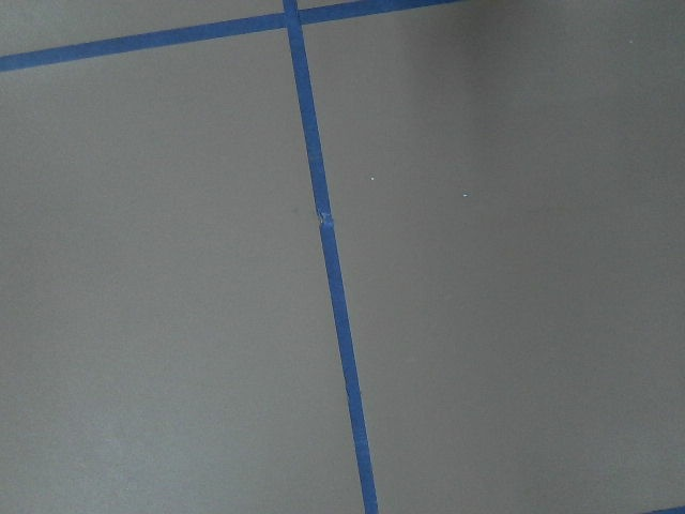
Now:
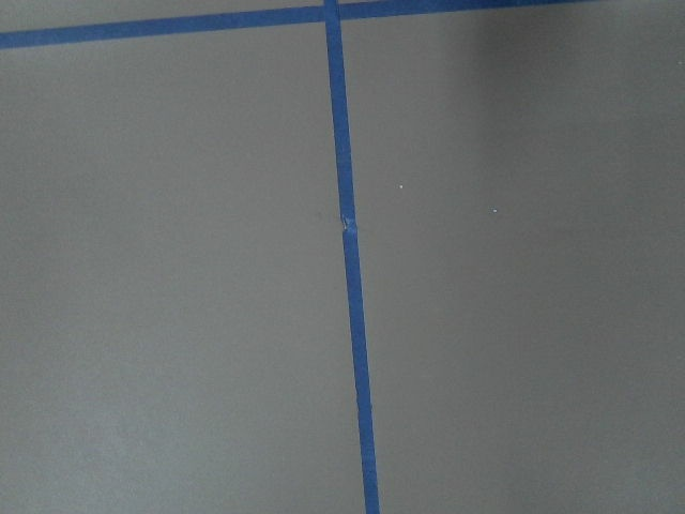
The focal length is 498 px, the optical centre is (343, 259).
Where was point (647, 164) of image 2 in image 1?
[606, 141]
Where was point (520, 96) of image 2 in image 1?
[479, 85]
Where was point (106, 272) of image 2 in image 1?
[94, 280]
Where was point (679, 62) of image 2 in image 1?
[628, 42]
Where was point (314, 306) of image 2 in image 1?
[296, 300]
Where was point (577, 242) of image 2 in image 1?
[545, 220]
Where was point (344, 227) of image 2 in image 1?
[320, 221]
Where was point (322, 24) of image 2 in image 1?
[284, 29]
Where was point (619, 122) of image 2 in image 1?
[576, 103]
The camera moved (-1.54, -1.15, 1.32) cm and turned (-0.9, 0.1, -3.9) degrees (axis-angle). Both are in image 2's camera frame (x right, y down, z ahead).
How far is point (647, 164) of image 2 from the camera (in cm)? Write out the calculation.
Match in image 1: (606, 141)
Lens distortion: small
Without the rotation = (606, 141) rotated by (0.9, -0.1, 3.9) degrees = (614, 151)
Shift in x = 614 - 647 = -33 px
Pixels from centre = 614 - 343 = 271 px
Depth = (focal length * move right - pixels from centre * move ahead) / shift = (498 * (-1.54) - 271 * 1.32) / (-33) = (-766.92 - 357.72) / (-33) = -1124.64 / (-33) = 34.1 cm
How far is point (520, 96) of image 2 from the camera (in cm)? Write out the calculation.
Match in image 1: (479, 85)
Lens distortion: small
Without the rotation = (479, 85) rotated by (0.9, -0.1, 3.9) degrees = (491, 86)
Shift in x = 491 - 520 = -29 px
Pixels from centre = 491 - 343 = 148 px
Depth = (focal length * move right - pixels from centre * move ahead) / shift = (498 * (-1.54) - 148 * 1.32) / (-29) = (-766.92 - 195.36) / (-29) = -962.28 / (-29) = 33.2 cm
